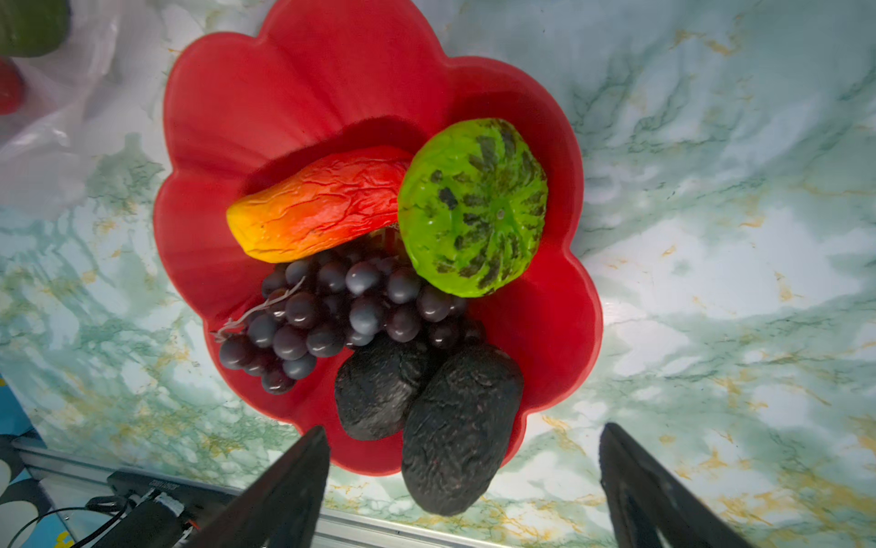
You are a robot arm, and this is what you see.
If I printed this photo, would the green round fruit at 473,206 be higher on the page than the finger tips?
Yep.
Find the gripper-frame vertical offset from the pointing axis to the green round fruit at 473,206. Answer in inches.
It's 2.2 inches up.
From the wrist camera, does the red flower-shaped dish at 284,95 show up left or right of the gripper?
Left, as far as I can tell.
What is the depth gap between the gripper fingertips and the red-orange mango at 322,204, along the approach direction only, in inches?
Estimated 3.6 inches.
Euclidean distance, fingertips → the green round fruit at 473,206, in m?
Close to 0.075 meters.
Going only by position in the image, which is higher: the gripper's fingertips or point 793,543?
The gripper's fingertips are higher in the image.
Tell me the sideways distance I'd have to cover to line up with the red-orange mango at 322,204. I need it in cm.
My estimate is 6.9 centimeters left.
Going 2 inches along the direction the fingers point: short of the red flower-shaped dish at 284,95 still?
Yep
